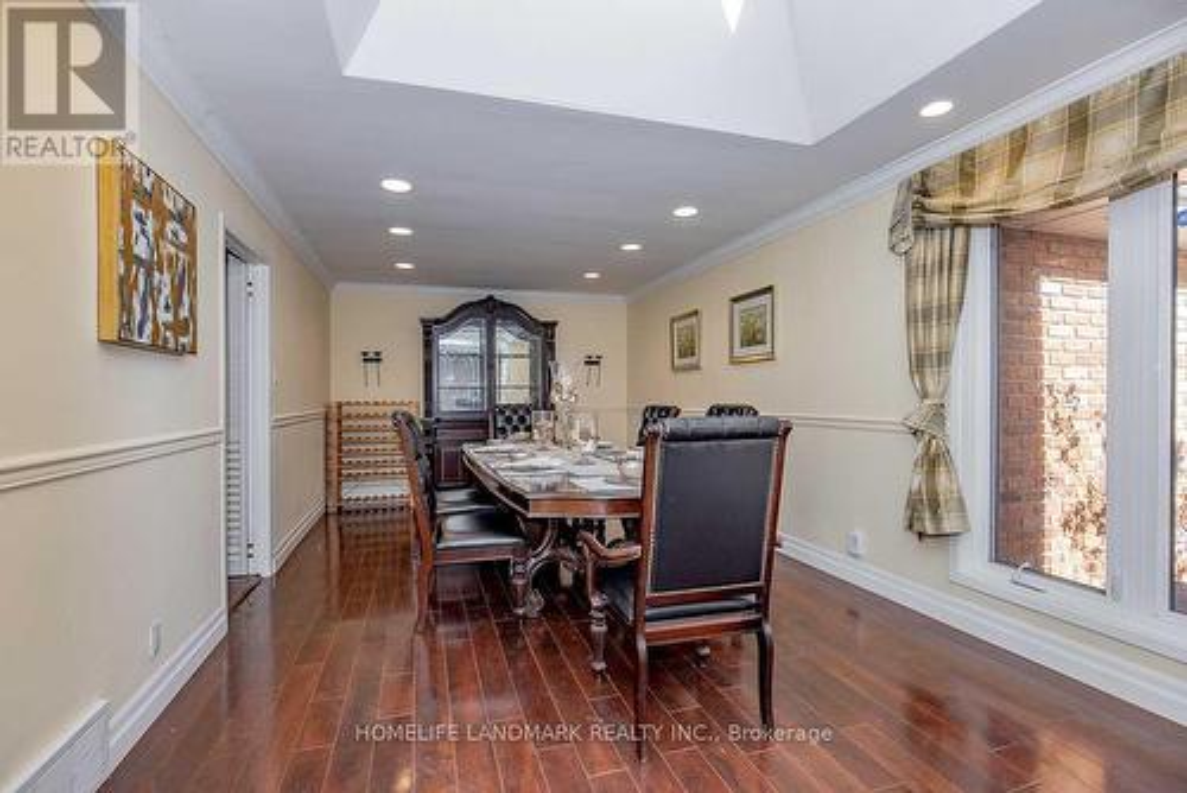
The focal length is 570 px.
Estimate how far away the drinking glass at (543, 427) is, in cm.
374.8
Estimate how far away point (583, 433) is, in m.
3.48
